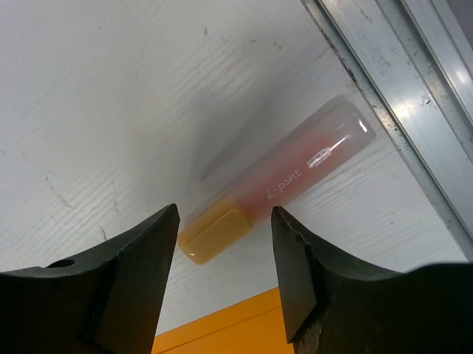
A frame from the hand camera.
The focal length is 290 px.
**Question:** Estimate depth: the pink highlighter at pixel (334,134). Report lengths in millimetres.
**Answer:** The camera is 144 millimetres from the pink highlighter at pixel (334,134).

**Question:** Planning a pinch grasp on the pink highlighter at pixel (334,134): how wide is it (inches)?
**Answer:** It measures about 1 inch.

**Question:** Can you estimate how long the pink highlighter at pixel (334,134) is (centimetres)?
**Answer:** close to 12 centimetres

